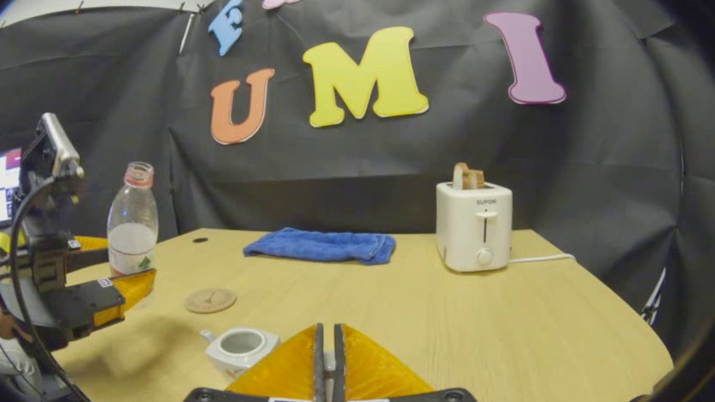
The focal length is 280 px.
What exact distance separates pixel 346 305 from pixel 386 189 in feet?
1.481

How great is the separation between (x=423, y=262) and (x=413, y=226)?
225mm

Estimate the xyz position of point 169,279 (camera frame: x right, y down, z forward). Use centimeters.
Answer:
(-42.8, 19.8, 51.6)

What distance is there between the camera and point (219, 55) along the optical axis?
1.015 m

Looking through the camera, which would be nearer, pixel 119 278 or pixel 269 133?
pixel 119 278

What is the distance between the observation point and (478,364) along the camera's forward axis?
9.47 inches

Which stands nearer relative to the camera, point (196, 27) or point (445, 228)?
point (445, 228)

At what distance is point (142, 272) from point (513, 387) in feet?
1.413

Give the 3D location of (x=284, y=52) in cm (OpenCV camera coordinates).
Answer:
(-24.7, -63.0, 88.0)

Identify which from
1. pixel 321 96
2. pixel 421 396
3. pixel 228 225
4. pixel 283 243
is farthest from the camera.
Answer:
pixel 228 225

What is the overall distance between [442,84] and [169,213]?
1321mm

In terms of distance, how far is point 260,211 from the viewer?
974 mm

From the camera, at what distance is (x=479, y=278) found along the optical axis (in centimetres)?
46.9

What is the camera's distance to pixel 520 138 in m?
0.622

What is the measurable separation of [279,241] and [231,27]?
1.139 metres

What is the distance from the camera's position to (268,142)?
921 millimetres

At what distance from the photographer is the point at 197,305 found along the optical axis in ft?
1.285

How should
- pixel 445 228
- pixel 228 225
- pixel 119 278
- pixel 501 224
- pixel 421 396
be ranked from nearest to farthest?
1. pixel 421 396
2. pixel 119 278
3. pixel 501 224
4. pixel 445 228
5. pixel 228 225

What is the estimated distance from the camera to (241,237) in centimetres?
88.8

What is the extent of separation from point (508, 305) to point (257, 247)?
0.600 meters

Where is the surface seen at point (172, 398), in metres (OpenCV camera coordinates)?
(-0.189, 0.233, 0.172)

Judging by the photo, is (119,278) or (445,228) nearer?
(119,278)

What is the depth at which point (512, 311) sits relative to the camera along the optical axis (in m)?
0.341
